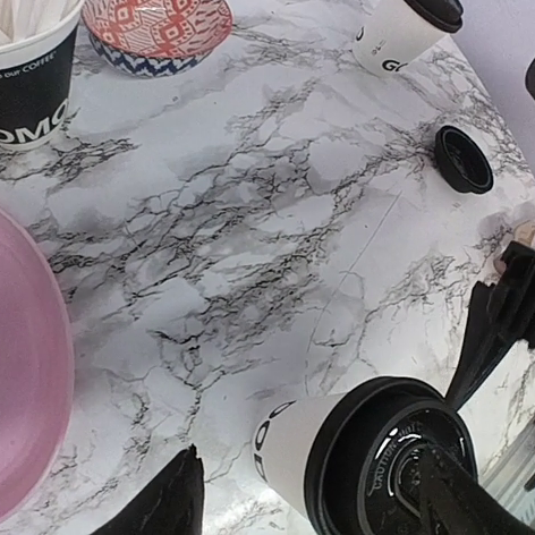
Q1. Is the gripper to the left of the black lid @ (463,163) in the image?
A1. yes

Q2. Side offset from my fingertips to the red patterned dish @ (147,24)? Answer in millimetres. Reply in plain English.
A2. The left-right offset of the red patterned dish @ (147,24) with respect to the end effector is 139 mm to the left.

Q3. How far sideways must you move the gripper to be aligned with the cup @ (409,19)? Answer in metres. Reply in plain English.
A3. The lateral move that lines the hand up with the cup @ (409,19) is 0.098 m to the right.

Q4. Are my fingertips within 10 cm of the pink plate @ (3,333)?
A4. no

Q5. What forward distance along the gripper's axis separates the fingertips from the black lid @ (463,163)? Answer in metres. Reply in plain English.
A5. The fingertips would come level with the black lid @ (463,163) after a forward move of 0.367 m.

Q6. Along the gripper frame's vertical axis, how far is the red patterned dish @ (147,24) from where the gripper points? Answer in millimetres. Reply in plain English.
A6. The up/down offset of the red patterned dish @ (147,24) from the tool axis, in the gripper's frame, is 170 mm up.

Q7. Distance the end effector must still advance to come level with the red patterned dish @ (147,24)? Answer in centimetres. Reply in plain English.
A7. Along the gripper's pointing direction, the red patterned dish @ (147,24) lies ahead of the fingertips by 26.4 cm.

